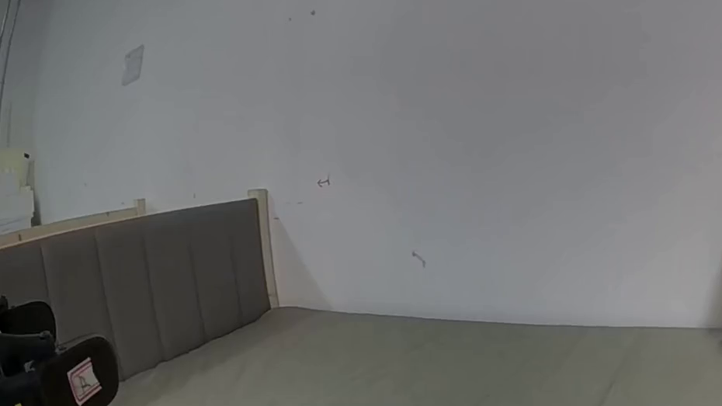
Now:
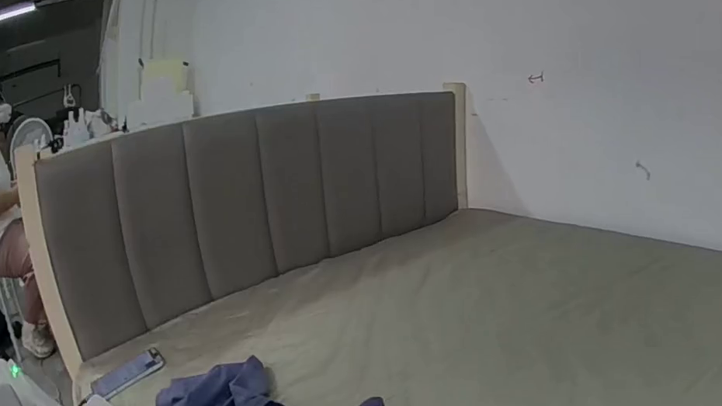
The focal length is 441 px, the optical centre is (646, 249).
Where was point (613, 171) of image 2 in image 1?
[395, 262]
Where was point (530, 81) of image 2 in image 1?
[320, 185]
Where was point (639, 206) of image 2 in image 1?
[420, 291]
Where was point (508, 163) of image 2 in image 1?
[309, 261]
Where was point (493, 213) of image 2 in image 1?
[299, 310]
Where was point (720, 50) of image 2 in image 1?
[472, 144]
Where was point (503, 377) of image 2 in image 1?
out of view
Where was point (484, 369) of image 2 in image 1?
out of view
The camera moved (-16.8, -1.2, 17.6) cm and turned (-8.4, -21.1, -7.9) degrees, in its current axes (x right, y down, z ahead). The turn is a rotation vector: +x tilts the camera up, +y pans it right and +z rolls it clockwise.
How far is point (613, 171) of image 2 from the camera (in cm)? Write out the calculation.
Same point in image 1: (395, 262)
Lens distortion: too large to triangulate
Estimated depth ~ 113.5 cm
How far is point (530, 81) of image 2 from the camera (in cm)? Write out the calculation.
Same point in image 1: (320, 185)
Lens distortion: too large to triangulate
Estimated depth ~ 114.0 cm
